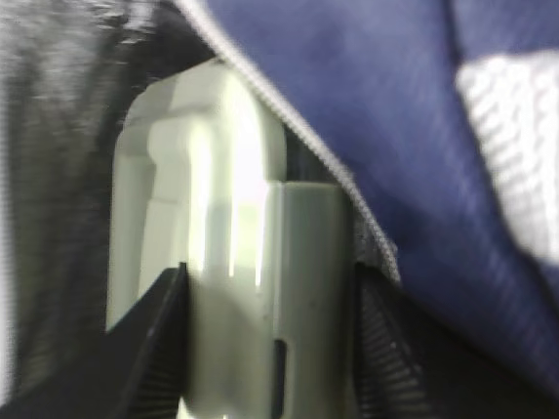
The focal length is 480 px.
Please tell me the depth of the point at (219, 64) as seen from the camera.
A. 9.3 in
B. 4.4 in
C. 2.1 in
B. 4.4 in
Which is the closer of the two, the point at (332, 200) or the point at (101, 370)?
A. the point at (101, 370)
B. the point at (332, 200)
A. the point at (101, 370)
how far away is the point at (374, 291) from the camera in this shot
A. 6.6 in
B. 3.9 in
B. 3.9 in
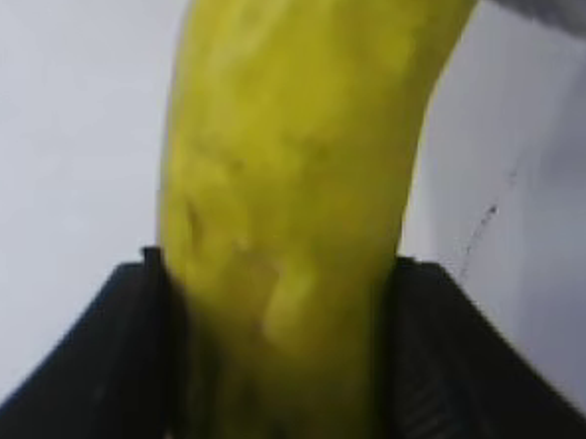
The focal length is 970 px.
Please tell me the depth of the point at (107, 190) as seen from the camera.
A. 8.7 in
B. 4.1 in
A. 8.7 in
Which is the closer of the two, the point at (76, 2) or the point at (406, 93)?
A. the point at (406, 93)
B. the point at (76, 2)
A. the point at (406, 93)
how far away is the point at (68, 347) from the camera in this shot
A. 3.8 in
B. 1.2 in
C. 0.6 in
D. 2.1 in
A. 3.8 in
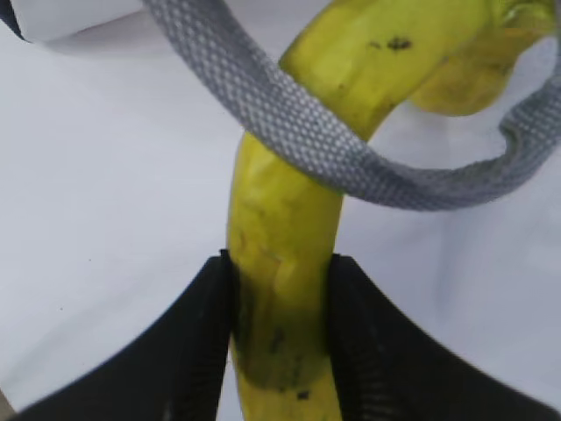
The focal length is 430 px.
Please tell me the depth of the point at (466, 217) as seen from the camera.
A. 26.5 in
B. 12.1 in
B. 12.1 in
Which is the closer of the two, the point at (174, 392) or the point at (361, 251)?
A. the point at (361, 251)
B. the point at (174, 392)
B. the point at (174, 392)
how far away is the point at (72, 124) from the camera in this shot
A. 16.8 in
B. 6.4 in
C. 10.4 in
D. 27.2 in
C. 10.4 in
